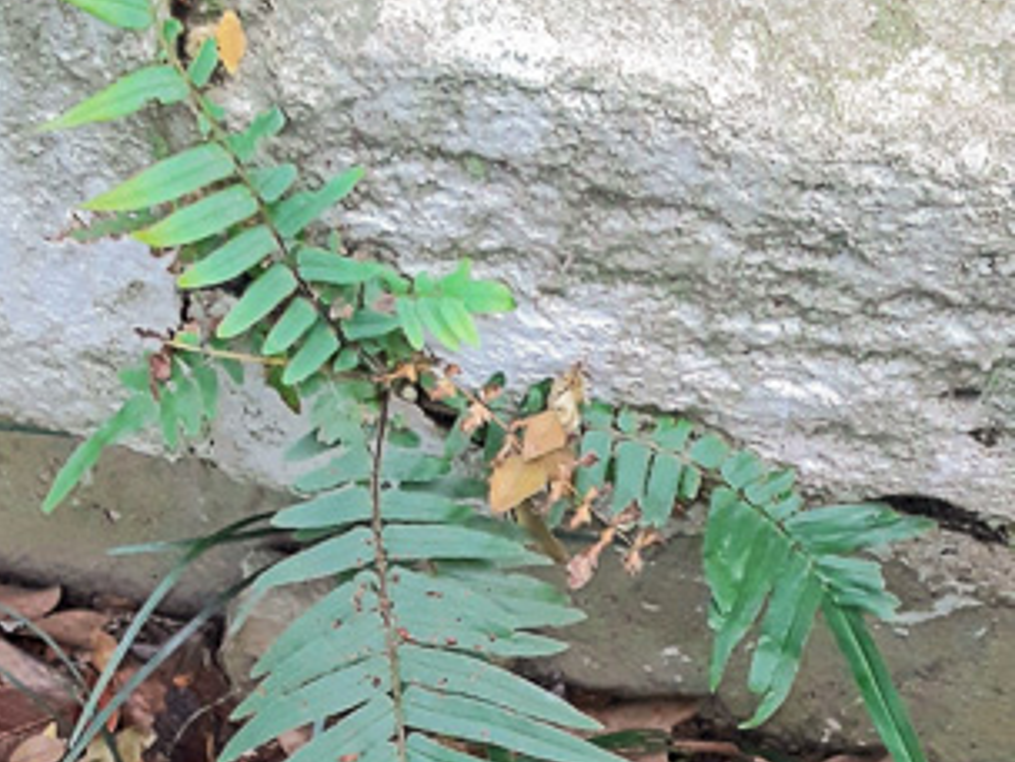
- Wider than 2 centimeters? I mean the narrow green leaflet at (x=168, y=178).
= No.
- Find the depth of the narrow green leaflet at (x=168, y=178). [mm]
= 450
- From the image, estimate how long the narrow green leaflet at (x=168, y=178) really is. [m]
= 0.036
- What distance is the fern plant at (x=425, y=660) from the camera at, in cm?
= 49.0
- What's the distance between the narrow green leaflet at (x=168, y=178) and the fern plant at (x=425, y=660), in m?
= 0.139
